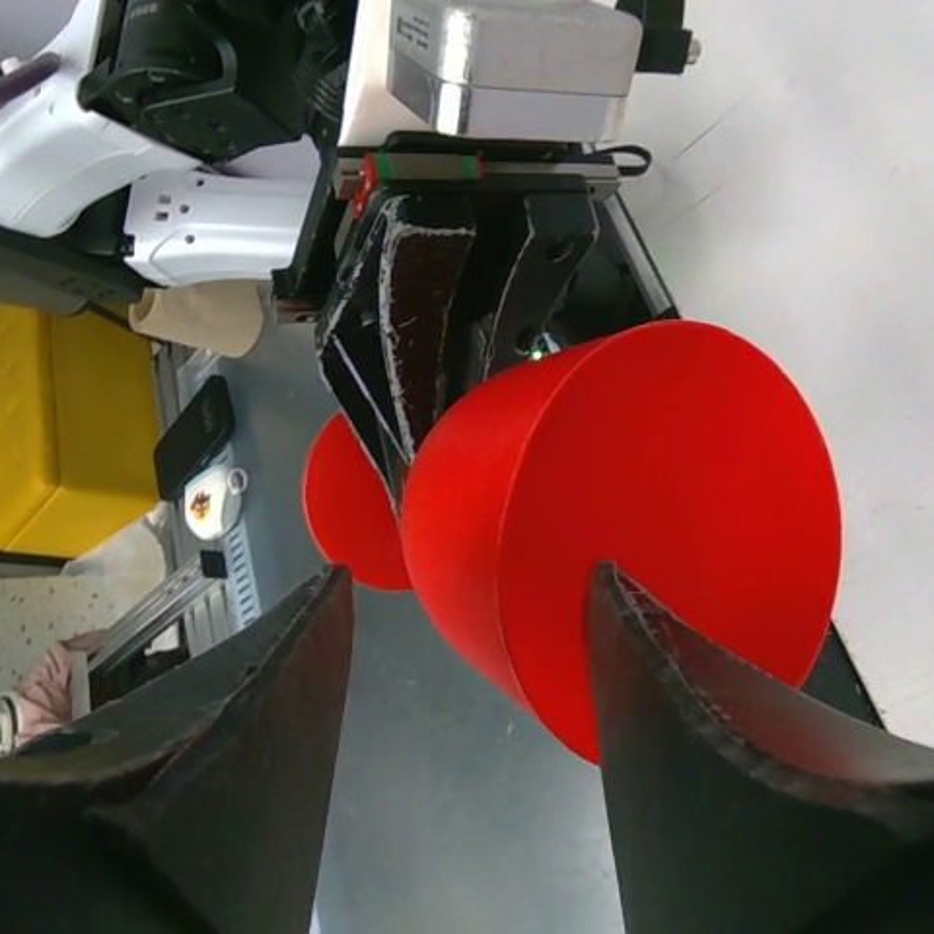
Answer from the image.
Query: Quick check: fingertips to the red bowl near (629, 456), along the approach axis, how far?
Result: ~2.5cm
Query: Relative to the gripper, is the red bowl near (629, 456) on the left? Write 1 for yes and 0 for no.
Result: 0
